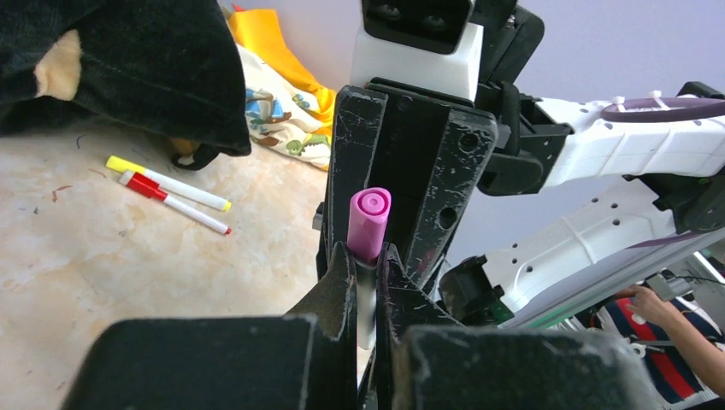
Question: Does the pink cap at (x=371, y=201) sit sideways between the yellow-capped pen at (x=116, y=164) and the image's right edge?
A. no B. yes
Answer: B

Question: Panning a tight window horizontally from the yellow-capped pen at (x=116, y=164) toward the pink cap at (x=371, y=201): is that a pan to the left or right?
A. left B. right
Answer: B

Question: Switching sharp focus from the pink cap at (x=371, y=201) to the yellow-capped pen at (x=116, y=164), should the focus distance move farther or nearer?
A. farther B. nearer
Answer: A

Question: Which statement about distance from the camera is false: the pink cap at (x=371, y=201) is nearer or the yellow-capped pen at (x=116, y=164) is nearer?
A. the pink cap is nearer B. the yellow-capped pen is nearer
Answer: B

